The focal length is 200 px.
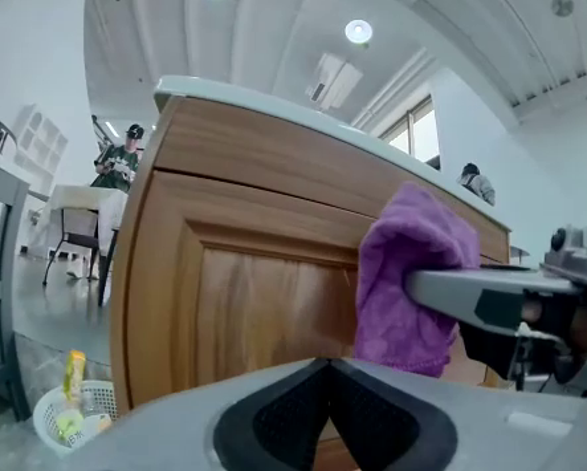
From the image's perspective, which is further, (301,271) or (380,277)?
(301,271)

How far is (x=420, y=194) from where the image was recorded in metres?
0.124

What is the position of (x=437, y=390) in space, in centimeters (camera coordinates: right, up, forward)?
(5.4, -5.9, 5.0)

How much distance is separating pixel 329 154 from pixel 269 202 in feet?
0.248

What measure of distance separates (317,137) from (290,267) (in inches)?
4.91

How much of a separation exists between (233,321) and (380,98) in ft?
18.089

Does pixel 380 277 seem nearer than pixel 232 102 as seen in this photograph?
Yes

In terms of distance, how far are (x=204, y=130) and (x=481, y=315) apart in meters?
0.236

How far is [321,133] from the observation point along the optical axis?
0.614ft

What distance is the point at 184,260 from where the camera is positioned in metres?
0.144

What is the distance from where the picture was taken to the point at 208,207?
15.3 cm

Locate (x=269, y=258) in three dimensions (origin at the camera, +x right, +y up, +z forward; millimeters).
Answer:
(-20, -18, 164)

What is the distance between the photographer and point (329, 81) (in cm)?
432.0

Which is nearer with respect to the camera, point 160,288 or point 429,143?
point 160,288

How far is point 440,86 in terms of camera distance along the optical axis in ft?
8.985

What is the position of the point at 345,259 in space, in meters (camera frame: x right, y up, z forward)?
(0.046, -0.021, 0.176)

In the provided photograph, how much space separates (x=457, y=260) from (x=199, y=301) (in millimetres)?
186

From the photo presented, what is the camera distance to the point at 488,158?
6.067ft

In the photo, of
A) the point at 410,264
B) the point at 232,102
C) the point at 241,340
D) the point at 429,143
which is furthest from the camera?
the point at 429,143

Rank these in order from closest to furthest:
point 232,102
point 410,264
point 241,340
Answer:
point 410,264 → point 241,340 → point 232,102

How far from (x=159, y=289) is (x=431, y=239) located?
0.187 m

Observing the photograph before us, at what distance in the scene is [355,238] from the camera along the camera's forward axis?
0.178 meters

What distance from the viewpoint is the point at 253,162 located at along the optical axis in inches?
6.54
